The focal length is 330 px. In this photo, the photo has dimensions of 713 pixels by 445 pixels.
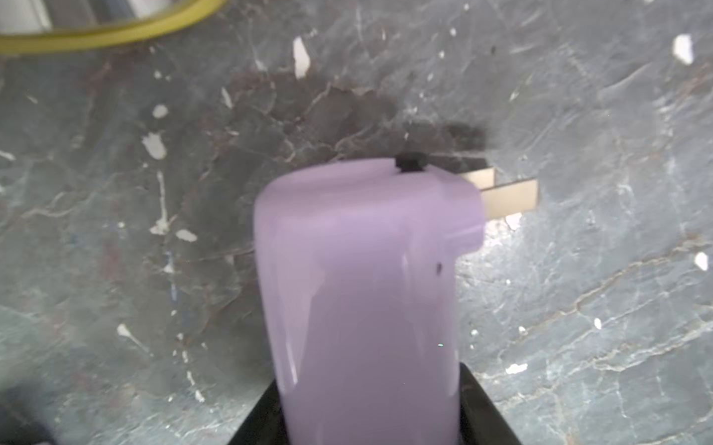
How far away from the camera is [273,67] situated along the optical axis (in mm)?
67

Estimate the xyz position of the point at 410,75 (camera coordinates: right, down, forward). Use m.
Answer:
(0.011, -0.029, 0.068)

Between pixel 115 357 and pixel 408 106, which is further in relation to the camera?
pixel 115 357

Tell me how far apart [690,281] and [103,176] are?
151mm

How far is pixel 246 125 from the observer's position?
0.07 meters

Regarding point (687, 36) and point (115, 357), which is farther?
point (115, 357)

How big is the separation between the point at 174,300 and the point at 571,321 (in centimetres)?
10.7

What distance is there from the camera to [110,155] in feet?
0.24

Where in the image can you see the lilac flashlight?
(361, 274)

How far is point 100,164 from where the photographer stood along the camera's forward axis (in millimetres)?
73

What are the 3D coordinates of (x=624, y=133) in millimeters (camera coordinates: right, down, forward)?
(63, -20, 74)

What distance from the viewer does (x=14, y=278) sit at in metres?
0.08

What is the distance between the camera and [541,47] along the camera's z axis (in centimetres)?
6.6

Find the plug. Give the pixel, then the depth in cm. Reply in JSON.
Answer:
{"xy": [508, 195], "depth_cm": 7.9}

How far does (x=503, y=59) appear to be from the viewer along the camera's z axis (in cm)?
6.7

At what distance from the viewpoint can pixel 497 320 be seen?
92 millimetres

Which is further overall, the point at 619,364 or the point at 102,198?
the point at 619,364

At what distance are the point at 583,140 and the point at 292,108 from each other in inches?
2.62

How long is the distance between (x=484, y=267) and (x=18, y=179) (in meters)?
0.11
